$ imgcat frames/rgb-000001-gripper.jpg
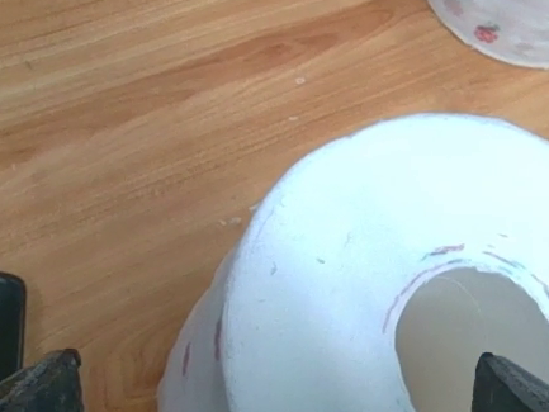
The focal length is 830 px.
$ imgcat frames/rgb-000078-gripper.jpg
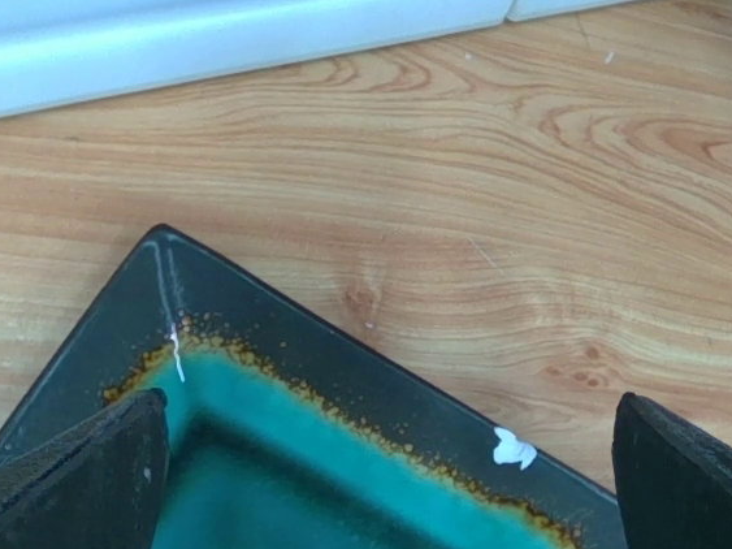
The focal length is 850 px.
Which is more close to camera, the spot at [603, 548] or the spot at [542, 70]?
The spot at [603, 548] is nearer.
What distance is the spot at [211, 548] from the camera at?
It's about 260 mm away.
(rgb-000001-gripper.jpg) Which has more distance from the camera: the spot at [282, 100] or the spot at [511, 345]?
The spot at [282, 100].
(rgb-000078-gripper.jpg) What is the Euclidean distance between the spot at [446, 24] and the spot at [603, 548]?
My estimate is 200 mm.
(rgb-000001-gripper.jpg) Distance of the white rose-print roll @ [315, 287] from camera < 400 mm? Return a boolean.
True
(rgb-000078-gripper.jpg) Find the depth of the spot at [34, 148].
It's about 291 mm away.
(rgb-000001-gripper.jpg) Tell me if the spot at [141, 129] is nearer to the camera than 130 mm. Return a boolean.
False
